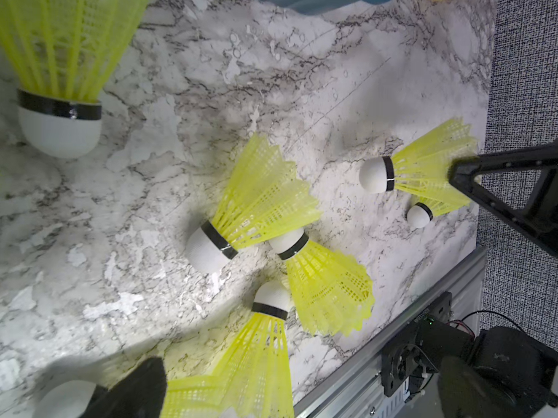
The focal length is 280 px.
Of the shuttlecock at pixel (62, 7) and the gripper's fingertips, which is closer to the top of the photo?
The shuttlecock at pixel (62, 7)
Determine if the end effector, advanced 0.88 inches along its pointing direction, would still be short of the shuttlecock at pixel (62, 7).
Yep
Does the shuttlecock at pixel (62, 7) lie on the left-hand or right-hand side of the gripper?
Left
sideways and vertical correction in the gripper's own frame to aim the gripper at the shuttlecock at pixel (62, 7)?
3.0 inches to the left, 4.0 inches up
